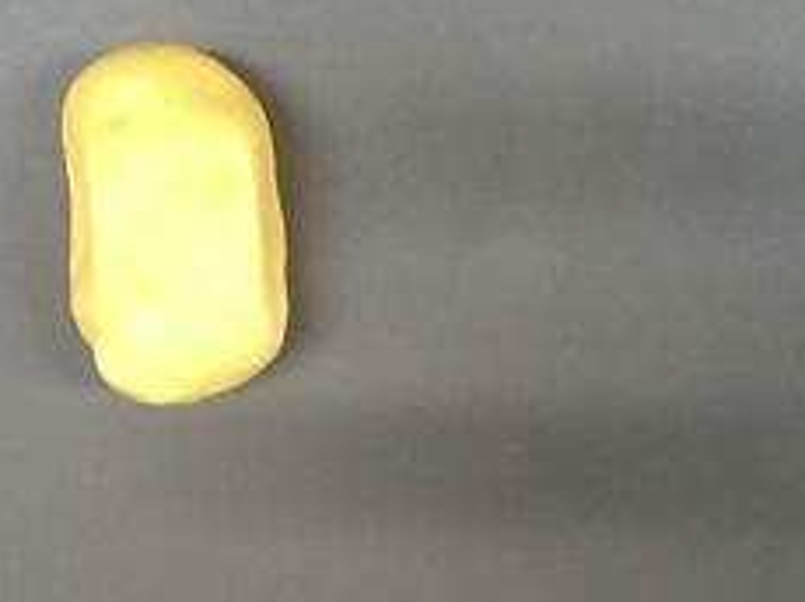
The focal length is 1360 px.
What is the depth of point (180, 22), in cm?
36.3
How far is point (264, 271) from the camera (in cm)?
32.7
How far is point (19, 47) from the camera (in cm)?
36.6
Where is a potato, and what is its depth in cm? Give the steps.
Pixel: (173, 225)
Endpoints: (167, 42), (186, 402)
Size in pixels = sqrt((186 - 167)^2 + (402 - 42)^2) = 361 px
Actual size: about 8.7 cm
Distance from the camera = focal length * actual size / size in pixels = 1360 * 8.7 / 361 = 32.8 cm
